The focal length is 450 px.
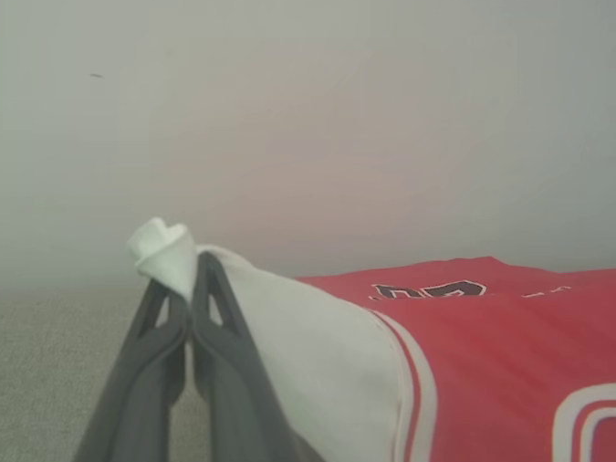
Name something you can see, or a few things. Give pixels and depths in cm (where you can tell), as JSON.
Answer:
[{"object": "pale wall", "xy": [172, 58], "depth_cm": 43.1}, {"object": "white sleeve", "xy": [172, 255]}]

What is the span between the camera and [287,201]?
0.544m

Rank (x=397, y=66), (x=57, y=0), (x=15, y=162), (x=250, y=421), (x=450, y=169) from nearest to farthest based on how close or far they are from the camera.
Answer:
1. (x=250, y=421)
2. (x=57, y=0)
3. (x=15, y=162)
4. (x=397, y=66)
5. (x=450, y=169)

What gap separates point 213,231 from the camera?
53.3cm

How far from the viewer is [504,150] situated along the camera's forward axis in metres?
0.597

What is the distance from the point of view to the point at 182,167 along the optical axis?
487 millimetres

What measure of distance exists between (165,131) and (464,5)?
1.095 ft

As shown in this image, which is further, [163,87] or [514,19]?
[514,19]

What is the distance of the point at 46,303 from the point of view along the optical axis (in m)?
0.348

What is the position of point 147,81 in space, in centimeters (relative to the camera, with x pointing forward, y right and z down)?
(43.3, -16.1, -15.4)

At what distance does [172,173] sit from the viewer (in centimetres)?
48.5

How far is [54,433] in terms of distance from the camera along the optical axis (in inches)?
9.32

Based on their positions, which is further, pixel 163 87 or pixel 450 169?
pixel 450 169

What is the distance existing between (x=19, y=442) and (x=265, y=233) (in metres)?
0.368

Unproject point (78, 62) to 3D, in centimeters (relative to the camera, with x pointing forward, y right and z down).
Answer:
(40.5, -22.4, -16.9)

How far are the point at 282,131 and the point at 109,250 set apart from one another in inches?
9.75

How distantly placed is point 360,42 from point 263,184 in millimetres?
180

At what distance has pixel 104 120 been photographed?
438 mm
